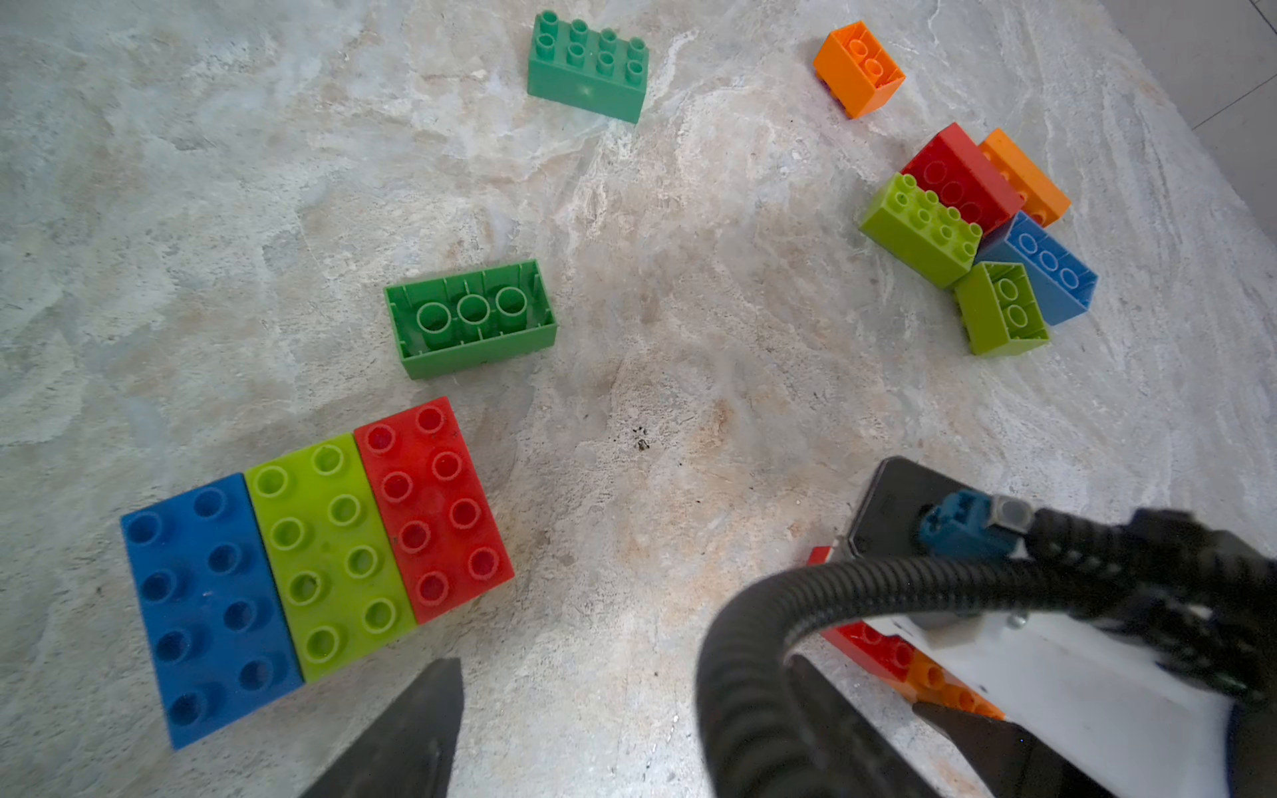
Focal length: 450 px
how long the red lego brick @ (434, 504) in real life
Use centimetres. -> My estimate is 6.1 centimetres.
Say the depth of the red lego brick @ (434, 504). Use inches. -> I'd say 5.7 inches.
